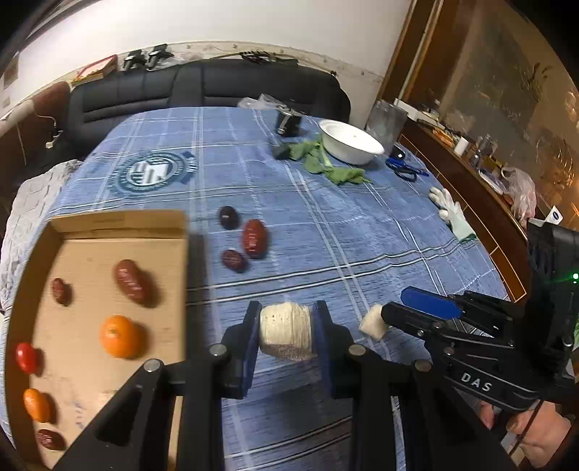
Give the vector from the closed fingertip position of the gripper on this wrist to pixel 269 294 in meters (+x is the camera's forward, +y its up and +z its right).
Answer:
(0.081, -0.009, -0.015)

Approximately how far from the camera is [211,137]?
0.39 meters

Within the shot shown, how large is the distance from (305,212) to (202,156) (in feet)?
0.68

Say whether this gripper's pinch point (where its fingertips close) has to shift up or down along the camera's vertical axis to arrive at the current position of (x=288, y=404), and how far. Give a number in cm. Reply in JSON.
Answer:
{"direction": "down", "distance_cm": 9.1}

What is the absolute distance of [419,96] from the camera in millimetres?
831

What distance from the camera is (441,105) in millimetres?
827

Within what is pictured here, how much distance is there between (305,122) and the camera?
1.777ft

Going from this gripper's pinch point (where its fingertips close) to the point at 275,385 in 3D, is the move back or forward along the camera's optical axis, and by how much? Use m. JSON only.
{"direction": "forward", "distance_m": 0.028}

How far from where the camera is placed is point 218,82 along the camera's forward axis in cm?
90.1

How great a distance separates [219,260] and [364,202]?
25.1 centimetres

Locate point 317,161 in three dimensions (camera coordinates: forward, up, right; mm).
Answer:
(378, 159, 56)

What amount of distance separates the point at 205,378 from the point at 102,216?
0.22 meters

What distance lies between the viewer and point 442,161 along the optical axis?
2.281ft

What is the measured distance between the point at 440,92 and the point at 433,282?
4.180 ft

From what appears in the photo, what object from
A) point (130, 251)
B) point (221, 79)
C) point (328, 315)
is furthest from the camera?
point (221, 79)

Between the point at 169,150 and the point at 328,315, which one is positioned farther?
the point at 169,150

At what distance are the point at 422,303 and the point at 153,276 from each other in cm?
25.4

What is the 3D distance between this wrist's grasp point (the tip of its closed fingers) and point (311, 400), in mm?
96

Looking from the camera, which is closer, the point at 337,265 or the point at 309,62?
the point at 337,265

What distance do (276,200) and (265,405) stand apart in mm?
246

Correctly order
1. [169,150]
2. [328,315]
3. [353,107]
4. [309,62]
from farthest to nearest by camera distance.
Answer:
1. [353,107]
2. [309,62]
3. [169,150]
4. [328,315]

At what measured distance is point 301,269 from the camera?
0.24m

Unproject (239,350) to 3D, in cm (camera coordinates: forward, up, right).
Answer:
(7.7, -3.8, -1.8)

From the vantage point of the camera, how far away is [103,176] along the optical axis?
0.26 m

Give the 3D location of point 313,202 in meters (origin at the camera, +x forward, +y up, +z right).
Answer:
(0.315, 0.068, 0.039)

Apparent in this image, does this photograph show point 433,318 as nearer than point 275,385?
Yes

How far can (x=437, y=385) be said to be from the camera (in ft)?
0.17
